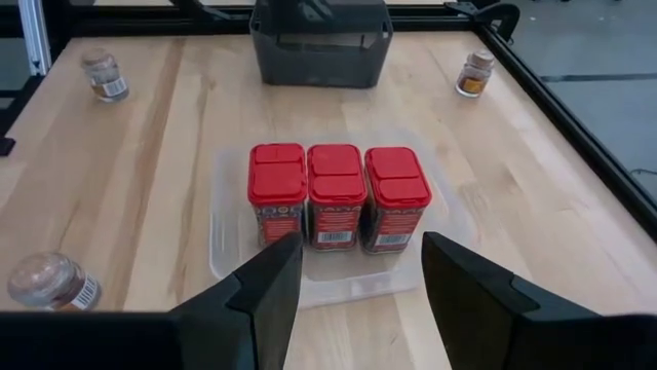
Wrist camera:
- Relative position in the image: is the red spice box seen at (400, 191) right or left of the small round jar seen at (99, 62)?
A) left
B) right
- B)
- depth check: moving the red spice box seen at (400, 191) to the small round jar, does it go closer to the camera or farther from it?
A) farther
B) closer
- A)
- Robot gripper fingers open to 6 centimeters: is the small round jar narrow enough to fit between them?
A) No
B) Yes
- B)
